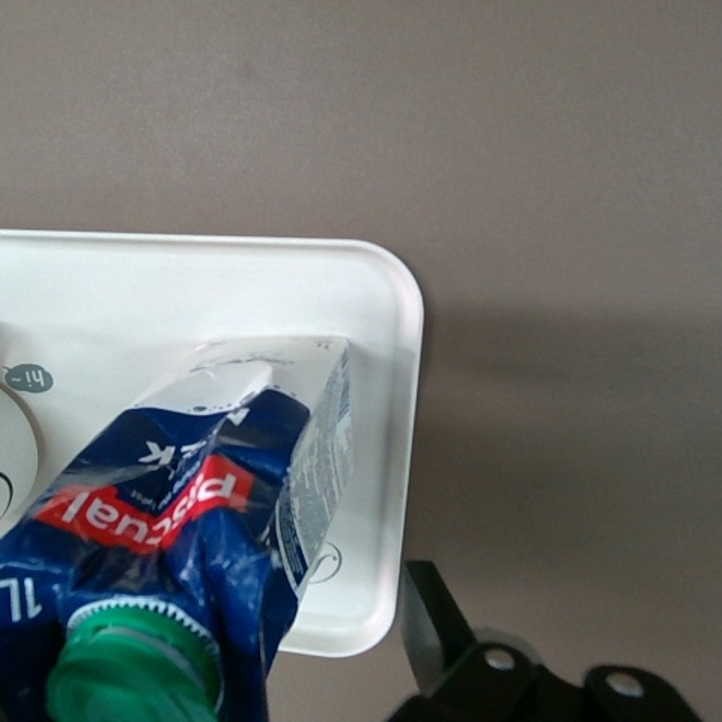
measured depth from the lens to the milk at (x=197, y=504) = 0.12 meters
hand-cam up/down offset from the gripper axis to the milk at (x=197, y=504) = up: 0.04 meters
